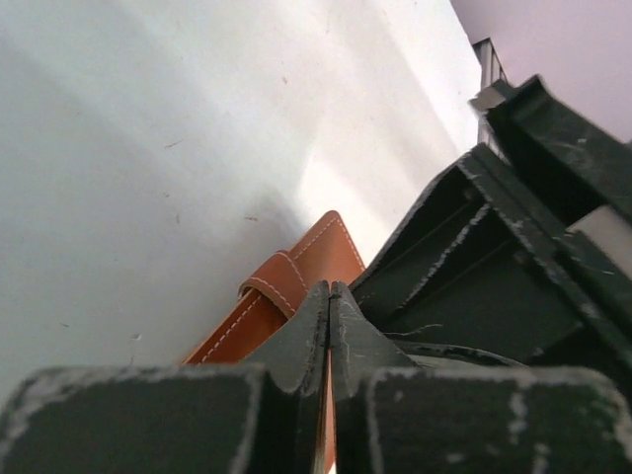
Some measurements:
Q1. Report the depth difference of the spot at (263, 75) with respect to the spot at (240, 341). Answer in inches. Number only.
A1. 2.2

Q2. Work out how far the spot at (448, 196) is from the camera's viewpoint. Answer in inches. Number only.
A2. 5.2

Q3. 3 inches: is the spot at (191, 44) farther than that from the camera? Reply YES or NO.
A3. YES

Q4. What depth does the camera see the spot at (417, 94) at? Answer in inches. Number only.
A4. 12.8

